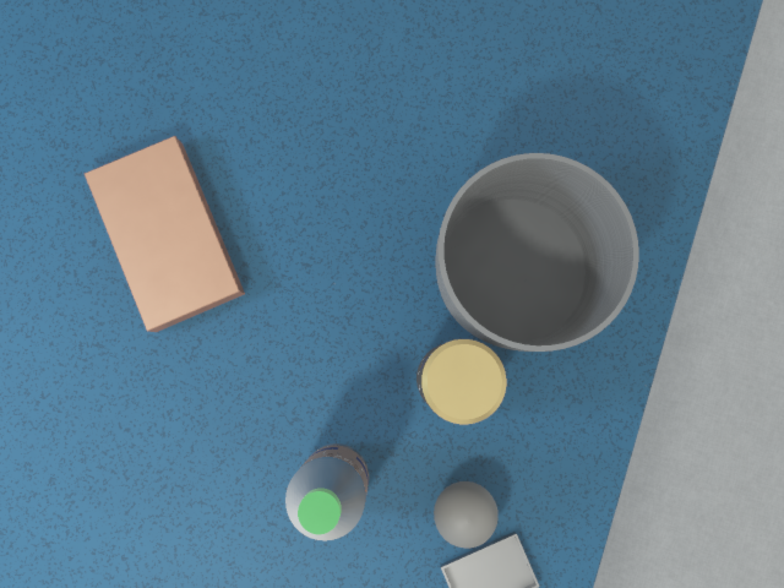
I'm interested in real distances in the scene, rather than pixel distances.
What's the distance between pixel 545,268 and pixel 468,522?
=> 24.5 cm.
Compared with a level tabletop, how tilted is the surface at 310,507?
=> 0 degrees.
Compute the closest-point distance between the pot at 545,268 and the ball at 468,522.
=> 12.3 cm.
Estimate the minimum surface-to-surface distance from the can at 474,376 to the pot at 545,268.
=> 0.7 cm.
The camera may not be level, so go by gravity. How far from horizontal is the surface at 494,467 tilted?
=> 0 degrees.
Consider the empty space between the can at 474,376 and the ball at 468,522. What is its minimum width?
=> 5.9 cm.
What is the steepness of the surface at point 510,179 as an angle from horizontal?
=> 87 degrees.
